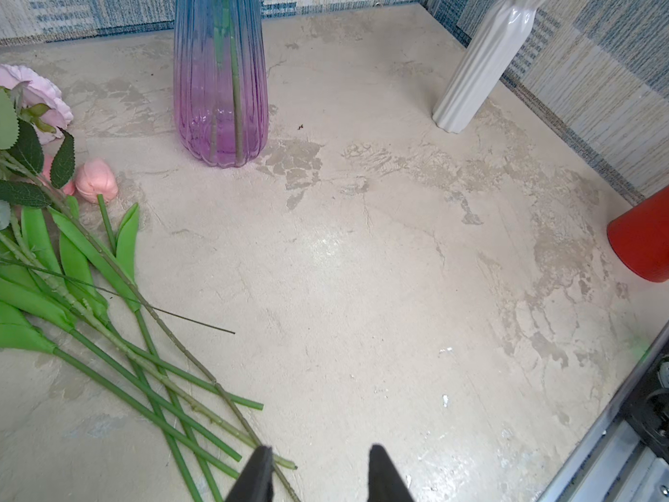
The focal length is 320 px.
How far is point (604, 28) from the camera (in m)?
0.539
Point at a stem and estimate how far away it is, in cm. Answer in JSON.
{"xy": [61, 353], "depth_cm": 25.7}
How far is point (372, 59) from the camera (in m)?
0.571
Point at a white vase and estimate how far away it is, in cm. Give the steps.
Position in the image: (506, 25)
Edge pixels: (467, 47), (503, 71)
Span in pixels = √((503 − 467)² + (71 − 47)²) = 43 px
Real span ≈ 5.6 cm
Distance from the camera = focal length × real span ÷ span in pixels = 320 × 5.6 ÷ 43 = 41.7 cm
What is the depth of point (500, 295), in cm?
39.5
